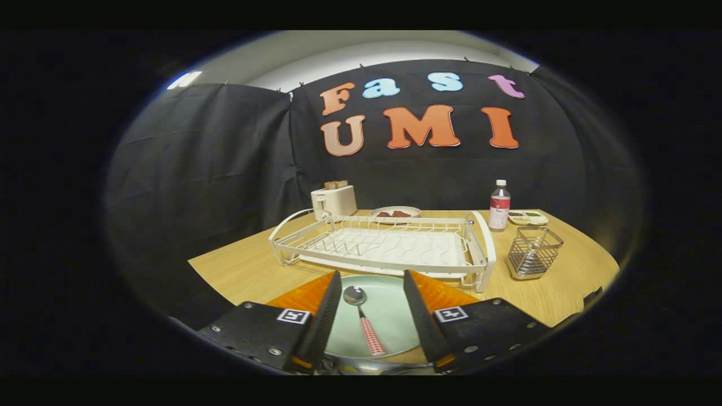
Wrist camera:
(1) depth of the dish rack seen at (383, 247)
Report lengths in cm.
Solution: 44.7
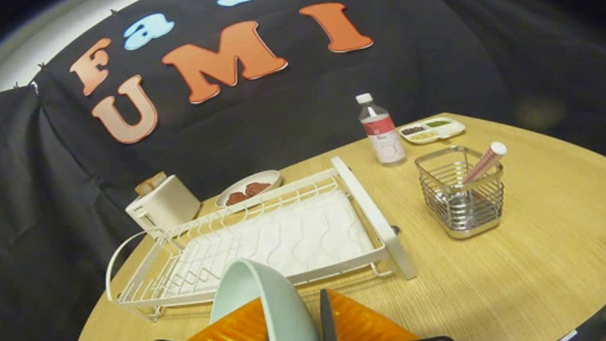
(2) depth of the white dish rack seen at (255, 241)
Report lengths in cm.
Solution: 43.1
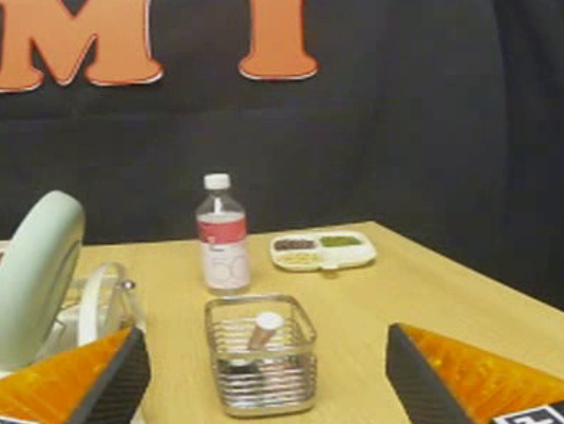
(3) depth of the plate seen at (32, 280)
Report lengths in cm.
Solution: 26.4
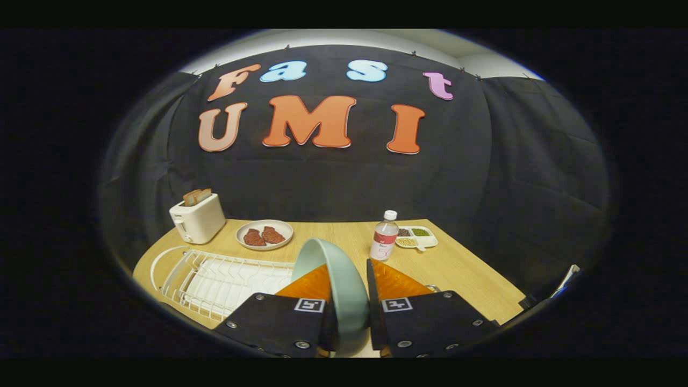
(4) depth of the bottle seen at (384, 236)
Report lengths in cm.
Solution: 42.0
